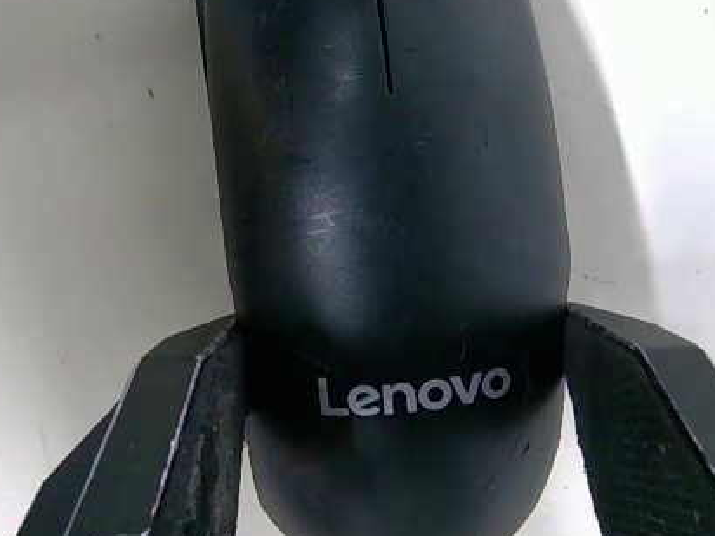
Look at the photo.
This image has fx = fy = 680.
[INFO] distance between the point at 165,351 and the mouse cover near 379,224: 3cm
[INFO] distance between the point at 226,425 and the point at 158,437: 2cm
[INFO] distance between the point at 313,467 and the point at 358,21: 6cm
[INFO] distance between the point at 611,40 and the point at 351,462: 10cm
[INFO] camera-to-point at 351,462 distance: 9cm
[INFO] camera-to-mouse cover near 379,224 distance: 9cm
